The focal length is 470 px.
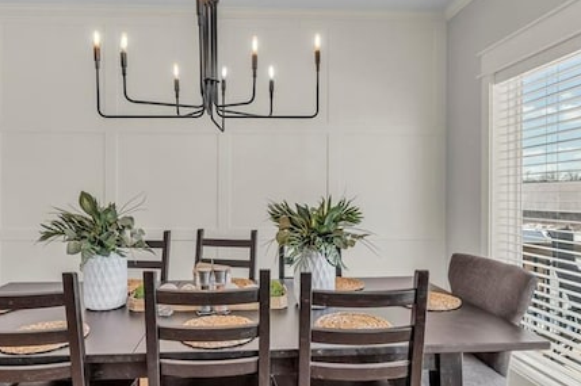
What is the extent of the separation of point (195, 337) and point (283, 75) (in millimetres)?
2596

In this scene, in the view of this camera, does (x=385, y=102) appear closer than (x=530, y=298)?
No

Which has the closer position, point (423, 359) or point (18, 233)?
point (423, 359)

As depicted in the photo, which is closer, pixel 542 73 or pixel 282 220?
pixel 282 220

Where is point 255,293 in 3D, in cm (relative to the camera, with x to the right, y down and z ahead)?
(-11, 30, 140)

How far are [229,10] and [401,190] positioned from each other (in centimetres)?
192

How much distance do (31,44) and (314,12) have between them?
2.17m

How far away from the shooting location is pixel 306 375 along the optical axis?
1.48m

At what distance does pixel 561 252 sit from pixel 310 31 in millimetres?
2288

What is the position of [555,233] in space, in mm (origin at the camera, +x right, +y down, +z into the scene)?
(1413, 219, 2608)

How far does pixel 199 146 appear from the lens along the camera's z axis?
355 cm

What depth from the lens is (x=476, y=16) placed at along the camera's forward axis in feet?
10.9

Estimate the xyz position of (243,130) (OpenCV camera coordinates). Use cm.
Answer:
(-37, -48, 358)

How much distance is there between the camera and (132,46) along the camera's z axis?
11.4 feet

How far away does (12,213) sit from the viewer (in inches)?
134

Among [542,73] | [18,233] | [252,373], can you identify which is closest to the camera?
[252,373]

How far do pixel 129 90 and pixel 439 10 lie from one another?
96.4 inches

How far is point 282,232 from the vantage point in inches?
80.9

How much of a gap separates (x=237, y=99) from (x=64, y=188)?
4.91 ft

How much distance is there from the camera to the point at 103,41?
11.4 feet

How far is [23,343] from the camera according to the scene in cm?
133

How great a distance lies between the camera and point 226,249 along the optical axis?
363cm

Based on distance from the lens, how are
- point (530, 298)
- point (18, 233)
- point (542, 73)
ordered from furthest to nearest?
point (18, 233)
point (542, 73)
point (530, 298)
